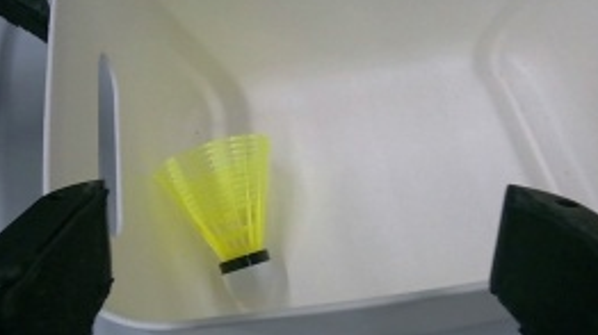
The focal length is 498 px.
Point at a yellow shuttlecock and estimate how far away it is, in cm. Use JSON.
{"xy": [229, 208], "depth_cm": 24.8}
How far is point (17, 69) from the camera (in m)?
0.35
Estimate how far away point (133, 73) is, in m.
0.24
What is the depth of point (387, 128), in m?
0.31
